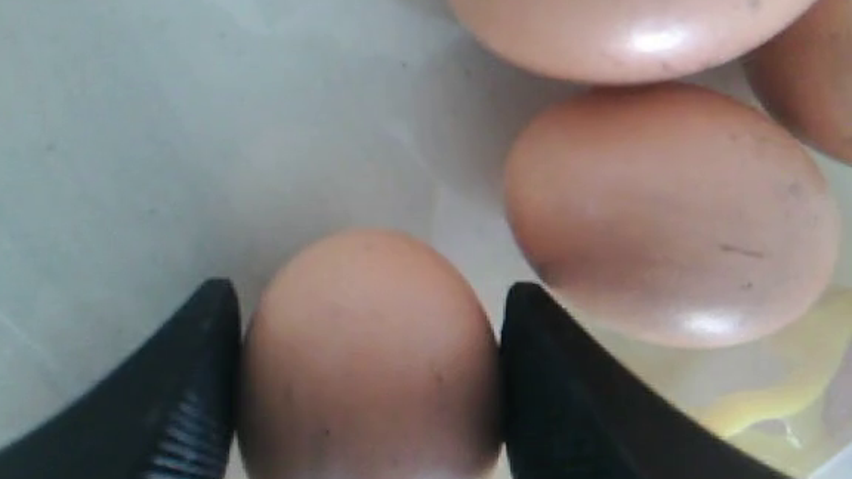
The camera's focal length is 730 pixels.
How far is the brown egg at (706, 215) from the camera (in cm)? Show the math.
True span ≈ 4.8 cm
Opposite edges: (509, 215), (837, 215)
Apparent span = 837 - 509 = 328 px
Distance from the camera = focal length × true span / apparent span = 730 × 4.8 / 328 = 10.7 cm
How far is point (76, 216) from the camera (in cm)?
11.9
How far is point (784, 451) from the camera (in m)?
0.17
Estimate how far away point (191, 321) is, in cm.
9.9
